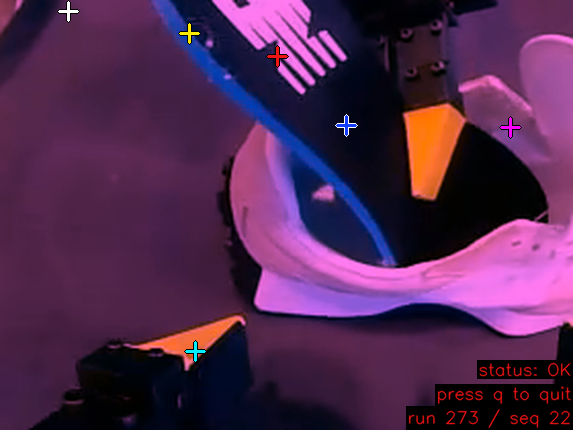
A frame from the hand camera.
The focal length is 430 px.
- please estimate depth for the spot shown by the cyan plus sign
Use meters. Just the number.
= 0.092
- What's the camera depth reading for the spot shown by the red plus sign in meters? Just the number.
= 0.101
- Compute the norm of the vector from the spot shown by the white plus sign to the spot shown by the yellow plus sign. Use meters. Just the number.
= 0.400
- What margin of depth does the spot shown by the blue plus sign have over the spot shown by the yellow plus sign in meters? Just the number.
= 0.044
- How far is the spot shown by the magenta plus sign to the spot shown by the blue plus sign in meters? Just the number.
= 0.109
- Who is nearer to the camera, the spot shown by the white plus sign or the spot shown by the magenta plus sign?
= spot shown by the magenta plus sign
